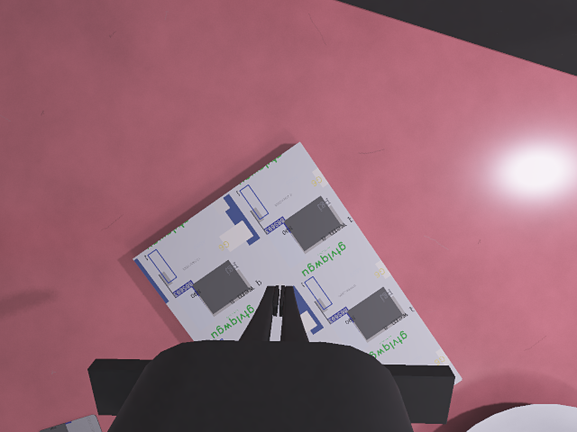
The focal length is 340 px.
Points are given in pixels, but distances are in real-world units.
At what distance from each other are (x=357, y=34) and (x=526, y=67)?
0.15 meters

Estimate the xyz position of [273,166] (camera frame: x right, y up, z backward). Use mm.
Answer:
(-12, 40, -279)

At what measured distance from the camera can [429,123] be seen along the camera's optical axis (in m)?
0.29

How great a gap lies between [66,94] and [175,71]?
0.09 metres

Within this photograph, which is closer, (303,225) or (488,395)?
(303,225)

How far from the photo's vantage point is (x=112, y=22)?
28.0 cm

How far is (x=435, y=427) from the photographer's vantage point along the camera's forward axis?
0.31 meters

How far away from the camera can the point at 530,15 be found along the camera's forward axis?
58.4 cm

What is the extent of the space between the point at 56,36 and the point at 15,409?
12.87 inches

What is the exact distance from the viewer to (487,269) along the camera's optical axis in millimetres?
299

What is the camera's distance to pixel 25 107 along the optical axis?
284 millimetres

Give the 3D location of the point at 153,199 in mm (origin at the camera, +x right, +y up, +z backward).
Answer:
(-115, 14, -291)

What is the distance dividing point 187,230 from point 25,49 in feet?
0.66

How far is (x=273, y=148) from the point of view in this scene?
0.29 meters

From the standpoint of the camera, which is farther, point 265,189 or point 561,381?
point 561,381

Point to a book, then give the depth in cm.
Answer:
(287, 248), 28.4 cm

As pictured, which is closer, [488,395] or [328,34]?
[328,34]

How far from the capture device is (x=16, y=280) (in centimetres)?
29.4
